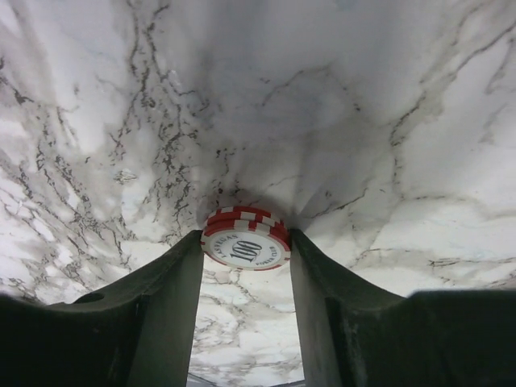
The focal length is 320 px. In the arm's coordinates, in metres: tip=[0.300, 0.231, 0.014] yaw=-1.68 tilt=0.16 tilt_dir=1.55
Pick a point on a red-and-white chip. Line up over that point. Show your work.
Red-and-white chip: pixel (244, 245)
Going straight down, the gripper lands at: (247, 237)
Offset right in the picture ~ 0.001 m
Offset up in the picture ~ 0.009 m, ignoring height (the point only appears below the landing spot because of the viewpoint)
Picture right, in the arm's axes = (cos(yaw), sin(yaw)) = (cos(-1.68), sin(-1.68)) = (-0.109, -0.994)
Picture up, in the arm's axes = (-sin(yaw), cos(yaw)) = (0.994, -0.109)
Move = offset right * picture right + offset up * picture up = 0.001 * (-0.109, -0.994) + 0.009 * (0.994, -0.109) = (0.009, -0.002) m
New position = tip + move = (0.300, 0.231) + (0.009, -0.002) = (0.309, 0.229) m
Distance to move = sqrt(0.009**2 + (-0.002)**2) = 0.009 m
Lined up to begin with (within 0.02 m)? 0.009 < 0.02, so yes
